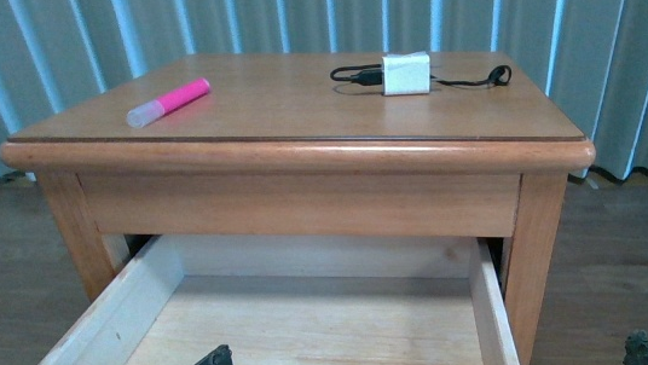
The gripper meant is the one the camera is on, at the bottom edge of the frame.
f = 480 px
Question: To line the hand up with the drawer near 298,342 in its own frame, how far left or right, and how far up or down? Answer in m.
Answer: Move 0.090m left and 0.238m down.

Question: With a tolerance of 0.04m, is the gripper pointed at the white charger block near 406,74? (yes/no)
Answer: yes

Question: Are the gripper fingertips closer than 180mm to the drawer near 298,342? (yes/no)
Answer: no

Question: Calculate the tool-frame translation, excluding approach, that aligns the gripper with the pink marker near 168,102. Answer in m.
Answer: The gripper should go 0.207m left and 0.033m down.

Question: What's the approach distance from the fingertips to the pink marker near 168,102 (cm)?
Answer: About 37.4cm along the axis.

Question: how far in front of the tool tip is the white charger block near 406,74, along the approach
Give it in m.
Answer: 0.431m forward.

